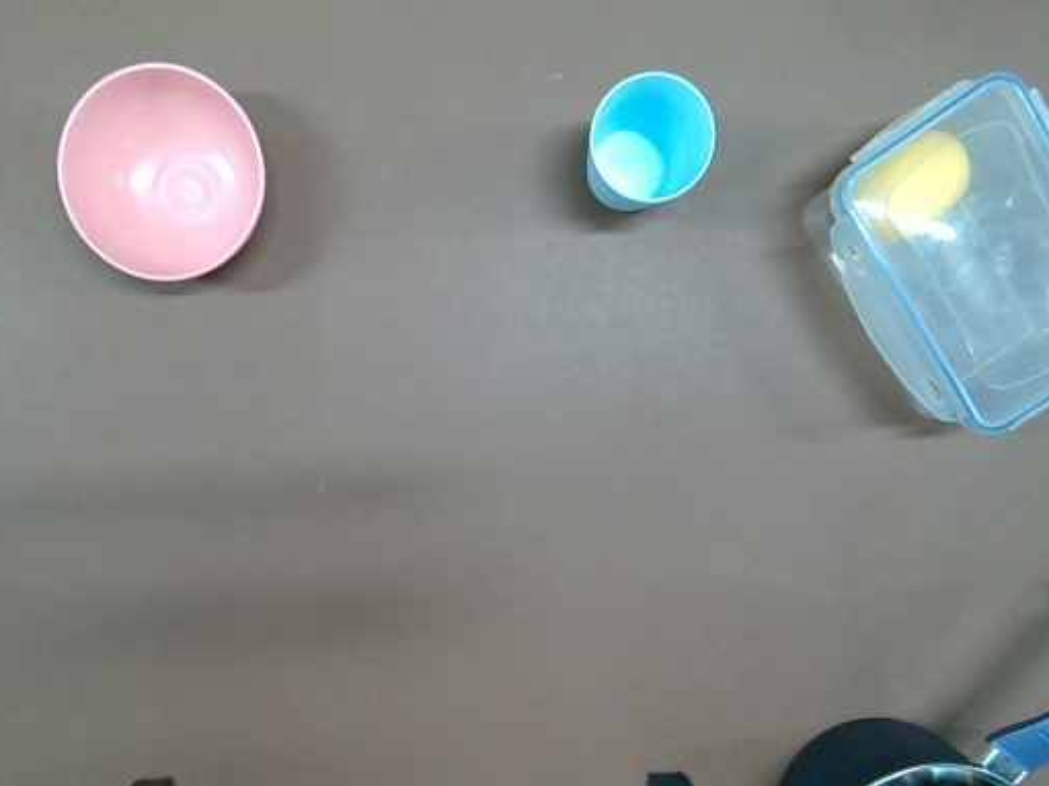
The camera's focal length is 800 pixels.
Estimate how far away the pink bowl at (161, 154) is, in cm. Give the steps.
True span ~ 13.5 cm
Opposite edges: (161, 64), (161, 280)
Span in pixels = 280 - 64 = 216 px
Distance = focal length * true span / span in pixels = 800 * 13.5 / 216 = 50.0 cm
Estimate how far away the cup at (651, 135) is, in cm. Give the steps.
True span ~ 8.6 cm
Opposite edges: (651, 72), (651, 204)
Span in pixels = 204 - 72 = 132 px
Distance = focal length * true span / span in pixels = 800 * 8.6 / 132 = 52.1 cm
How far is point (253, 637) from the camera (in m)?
0.61
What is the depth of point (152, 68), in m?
0.50
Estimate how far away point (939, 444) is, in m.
0.58
